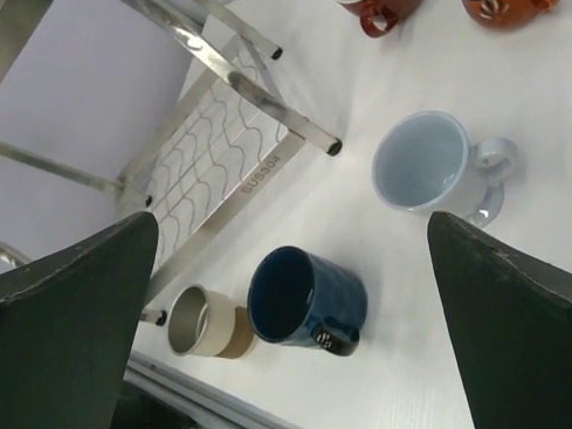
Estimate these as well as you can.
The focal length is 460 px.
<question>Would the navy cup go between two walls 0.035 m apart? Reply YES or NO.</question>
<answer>NO</answer>
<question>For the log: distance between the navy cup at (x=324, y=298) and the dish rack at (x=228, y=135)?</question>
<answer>0.341 m</answer>
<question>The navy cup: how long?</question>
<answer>0.117 m</answer>
